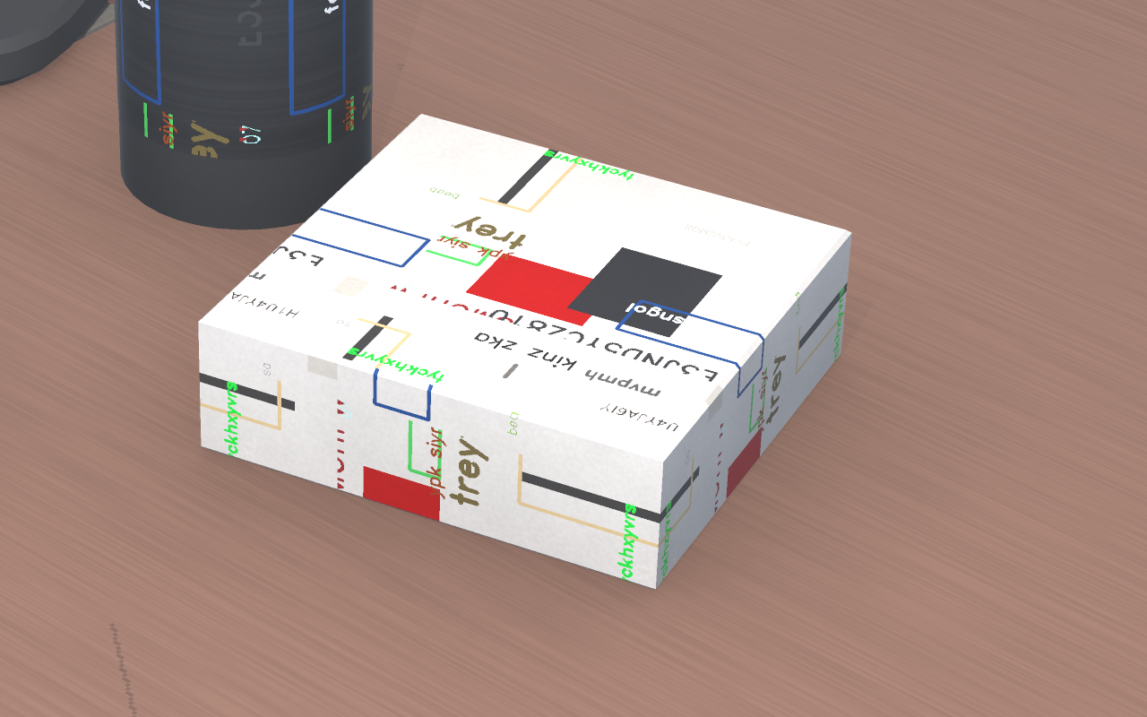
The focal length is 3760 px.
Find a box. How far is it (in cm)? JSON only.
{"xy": [527, 346], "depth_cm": 61.2}
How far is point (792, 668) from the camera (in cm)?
58.6
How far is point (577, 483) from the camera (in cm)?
59.7
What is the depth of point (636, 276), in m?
0.631
